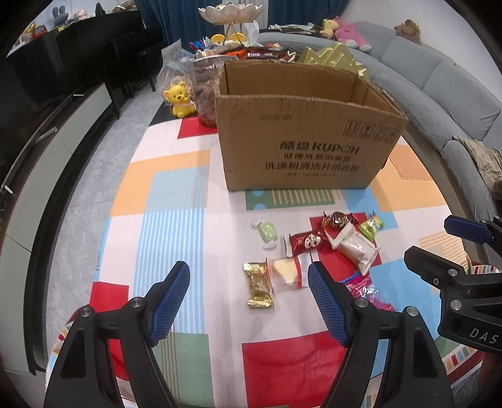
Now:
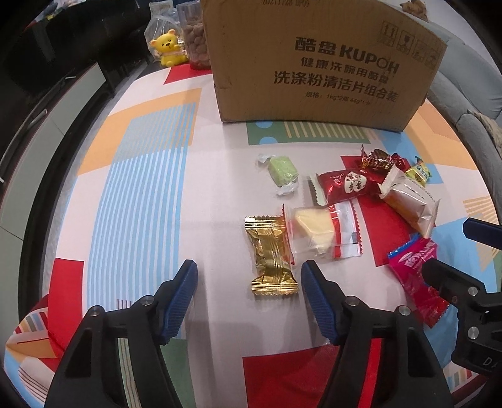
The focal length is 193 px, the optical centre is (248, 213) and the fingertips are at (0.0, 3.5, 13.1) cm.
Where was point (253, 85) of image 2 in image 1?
[250, 170]
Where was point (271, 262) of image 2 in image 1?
[258, 289]
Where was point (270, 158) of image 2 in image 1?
[260, 223]
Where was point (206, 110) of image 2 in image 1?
[216, 176]
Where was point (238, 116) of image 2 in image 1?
[240, 187]
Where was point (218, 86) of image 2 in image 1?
[226, 169]
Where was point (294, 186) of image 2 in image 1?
[274, 243]
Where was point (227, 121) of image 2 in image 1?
[232, 190]
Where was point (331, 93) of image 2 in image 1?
[305, 172]
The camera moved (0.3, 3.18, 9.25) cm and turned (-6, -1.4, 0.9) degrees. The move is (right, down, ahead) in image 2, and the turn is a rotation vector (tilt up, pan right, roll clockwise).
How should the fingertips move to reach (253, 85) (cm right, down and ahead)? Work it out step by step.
Match in image 1: (250, 170)
Lens distortion: too large to triangulate
Estimated depth ≈ 14.1 cm
Right of the camera ≈ 0.4 cm
Down from the camera ≈ -11.0 cm
From the fingertips = (right, down, depth) − fingertips = (0.4, -11.0, 14.1) − (0.0, 3.5, 13.1) = (0.4, -14.5, 1.0) cm
Between the fingers? no
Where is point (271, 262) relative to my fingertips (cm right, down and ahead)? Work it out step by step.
Match in image 1: (258, 289)
Lens distortion: small
Corrected for the turn = (258, 289) rotated by (6, 1.4, -0.9) degrees = (263, 266)
Parallax in x = 263 − 271 = -8 px, too small to triangulate
Estimated depth ≈ 11.4 cm
Right of the camera = (x − centre x) × depth ÷ focal length = (271 − 248) × 11.4 ÷ 193 = 1.4 cm
Down from the camera = (y − centre y) × depth ÷ focal length = (262 − 213) × 11.4 ÷ 193 = 2.9 cm
From the fingertips = (right, down, depth) − fingertips = (1.4, 2.9, 11.4) − (0.0, 3.5, 13.1) = (1.4, -0.6, -1.7) cm
Between the fingers? yes
